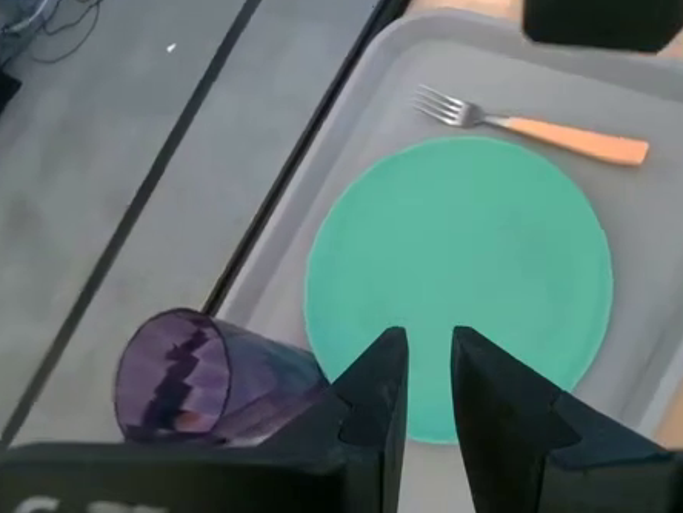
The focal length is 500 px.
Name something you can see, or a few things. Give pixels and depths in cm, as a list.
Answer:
- cup (185, 382): 34.6 cm

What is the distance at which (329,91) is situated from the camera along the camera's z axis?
501 millimetres

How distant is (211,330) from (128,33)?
227.9cm

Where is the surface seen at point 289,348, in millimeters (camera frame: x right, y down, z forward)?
(-42, 76, 415)

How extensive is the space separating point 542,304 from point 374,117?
24.1 cm

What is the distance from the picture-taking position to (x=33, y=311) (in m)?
2.062

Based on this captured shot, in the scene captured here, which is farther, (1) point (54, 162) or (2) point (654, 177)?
(1) point (54, 162)

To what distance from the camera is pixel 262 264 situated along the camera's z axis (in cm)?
48.7

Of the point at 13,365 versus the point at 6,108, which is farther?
the point at 6,108

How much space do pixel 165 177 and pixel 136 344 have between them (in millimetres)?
1690

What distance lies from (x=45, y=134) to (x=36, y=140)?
0.063 m

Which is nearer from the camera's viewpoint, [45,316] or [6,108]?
[45,316]

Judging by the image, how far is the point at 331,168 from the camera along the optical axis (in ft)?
1.612

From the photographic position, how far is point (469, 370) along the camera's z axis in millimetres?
86

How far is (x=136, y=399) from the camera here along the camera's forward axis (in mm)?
329

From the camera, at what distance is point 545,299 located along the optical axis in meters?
0.373

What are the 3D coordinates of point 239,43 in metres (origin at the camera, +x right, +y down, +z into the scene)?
(-0.379, -0.795, 1.904)

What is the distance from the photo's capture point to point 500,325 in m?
0.385
